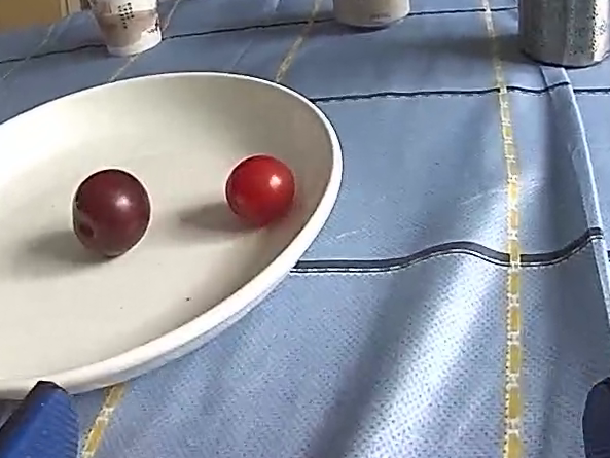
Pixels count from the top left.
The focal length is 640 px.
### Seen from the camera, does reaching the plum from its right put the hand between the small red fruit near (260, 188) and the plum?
yes

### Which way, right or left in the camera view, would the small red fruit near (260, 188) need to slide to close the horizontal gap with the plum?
left

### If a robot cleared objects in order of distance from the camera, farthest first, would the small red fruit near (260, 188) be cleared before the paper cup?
no

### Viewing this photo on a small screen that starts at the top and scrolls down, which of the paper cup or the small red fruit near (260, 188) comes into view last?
the small red fruit

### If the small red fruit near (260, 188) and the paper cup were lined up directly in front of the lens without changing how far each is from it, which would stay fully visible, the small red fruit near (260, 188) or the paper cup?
the small red fruit

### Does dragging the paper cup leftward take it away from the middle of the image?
yes

